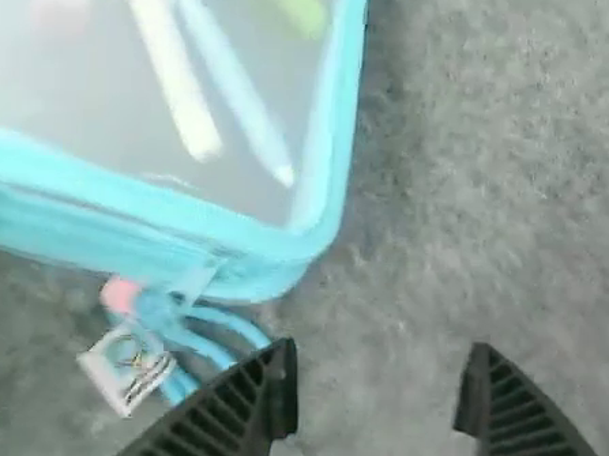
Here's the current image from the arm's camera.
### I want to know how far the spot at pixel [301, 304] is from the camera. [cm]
Looks like 25.9 centimetres.

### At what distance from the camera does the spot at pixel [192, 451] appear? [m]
Looks like 0.097 metres.

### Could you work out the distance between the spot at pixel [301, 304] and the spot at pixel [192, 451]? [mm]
Best guess: 163 millimetres.

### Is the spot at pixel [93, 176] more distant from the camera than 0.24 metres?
nope

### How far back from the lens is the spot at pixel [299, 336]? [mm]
Its depth is about 257 millimetres.

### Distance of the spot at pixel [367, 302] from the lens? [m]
0.260 metres, roughly.

